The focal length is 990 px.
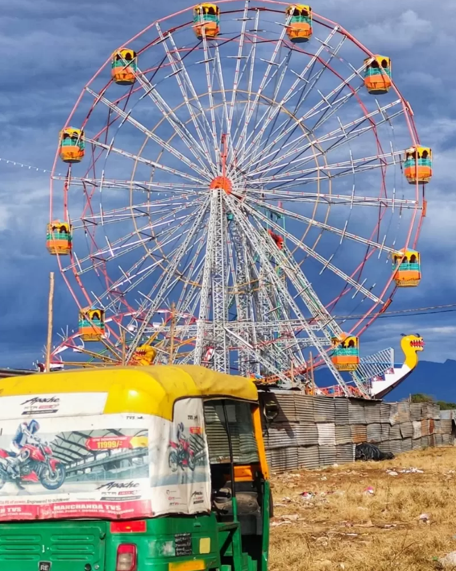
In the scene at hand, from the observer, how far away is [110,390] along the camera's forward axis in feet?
22.7

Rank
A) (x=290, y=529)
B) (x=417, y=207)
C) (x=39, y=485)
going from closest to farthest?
(x=39, y=485), (x=290, y=529), (x=417, y=207)

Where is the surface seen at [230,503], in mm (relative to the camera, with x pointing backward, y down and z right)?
(-8176, 1805, 19)

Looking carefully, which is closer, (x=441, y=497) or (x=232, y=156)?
(x=441, y=497)

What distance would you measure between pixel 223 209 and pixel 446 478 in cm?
1511

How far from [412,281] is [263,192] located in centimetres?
625

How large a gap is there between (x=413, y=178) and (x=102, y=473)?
29304 millimetres

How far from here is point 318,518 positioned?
1752cm

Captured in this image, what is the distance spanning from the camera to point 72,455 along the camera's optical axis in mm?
6900

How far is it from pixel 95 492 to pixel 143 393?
0.75 meters

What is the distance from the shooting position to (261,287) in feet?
120

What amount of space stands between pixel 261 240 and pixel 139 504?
29.2m

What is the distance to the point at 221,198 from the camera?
3594cm

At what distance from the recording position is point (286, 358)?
126 ft

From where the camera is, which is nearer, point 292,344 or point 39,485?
point 39,485

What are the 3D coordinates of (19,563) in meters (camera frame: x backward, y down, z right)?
(-6.84, 1.93, -1.45)

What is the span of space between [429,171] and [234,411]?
27858 mm

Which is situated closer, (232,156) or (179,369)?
(179,369)

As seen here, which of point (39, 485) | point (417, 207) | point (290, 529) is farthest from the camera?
point (417, 207)

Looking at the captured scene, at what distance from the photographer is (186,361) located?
3790 cm

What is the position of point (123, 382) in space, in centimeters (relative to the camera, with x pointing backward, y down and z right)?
(-695, 69, -74)

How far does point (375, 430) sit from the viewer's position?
35.4 metres

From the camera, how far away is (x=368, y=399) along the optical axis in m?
36.7
